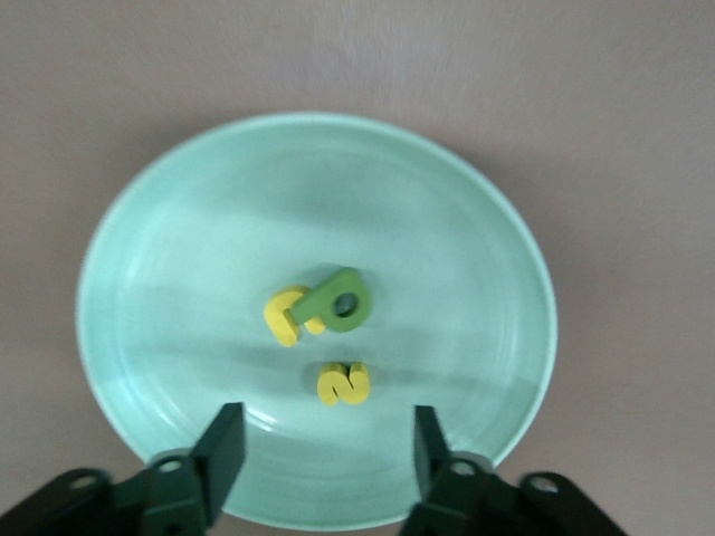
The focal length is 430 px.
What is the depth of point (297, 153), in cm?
17.0
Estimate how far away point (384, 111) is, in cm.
17.1
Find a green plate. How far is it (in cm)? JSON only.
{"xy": [266, 203], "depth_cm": 18.0}
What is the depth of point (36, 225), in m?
0.19
